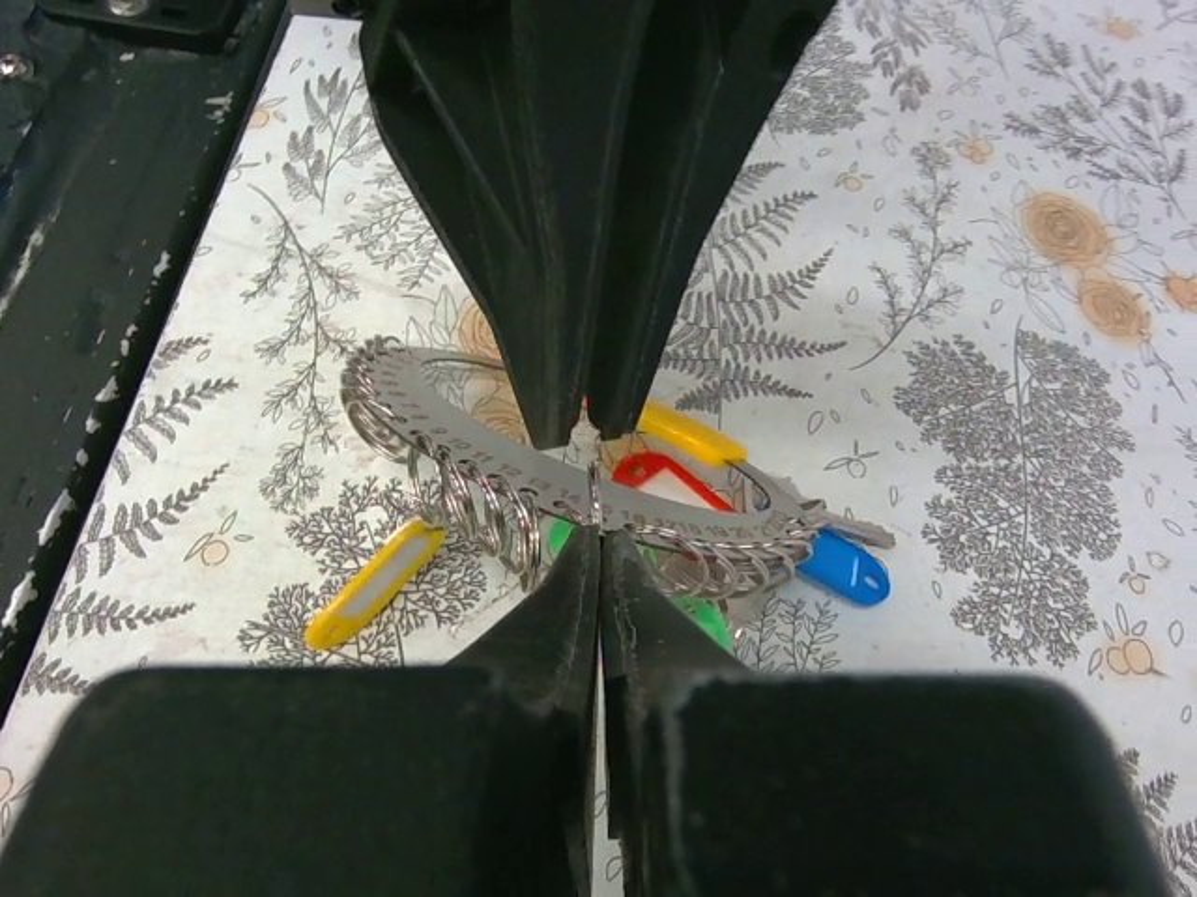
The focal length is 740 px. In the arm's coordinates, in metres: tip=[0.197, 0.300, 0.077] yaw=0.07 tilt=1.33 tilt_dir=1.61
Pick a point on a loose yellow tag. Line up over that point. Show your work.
Loose yellow tag: at (374, 583)
Spot straight below the gripper: (574, 627)
Offset right in the picture ≈ -0.053 m
Offset up in the picture ≈ 0.004 m
Picture right, in the arm's axes = (cos(yaw), sin(yaw)) = (cos(0.07), sin(0.07)) = (0.998, 0.070)
Picture up, in the arm's axes = (-sin(yaw), cos(yaw)) = (-0.070, 0.998)
Move = offset right × picture right + offset up × picture up = -0.053 × (0.998, 0.070) + 0.004 × (-0.070, 0.998) = (-0.053, 0.000) m
Target = tip + move = (0.197, 0.300) + (-0.053, 0.000) = (0.144, 0.300) m
Length of the move = √((-0.053)² + 0.000²) = 0.053 m
Lined up already (within 0.02 m)? 0.053 ≥ 0.02, so no
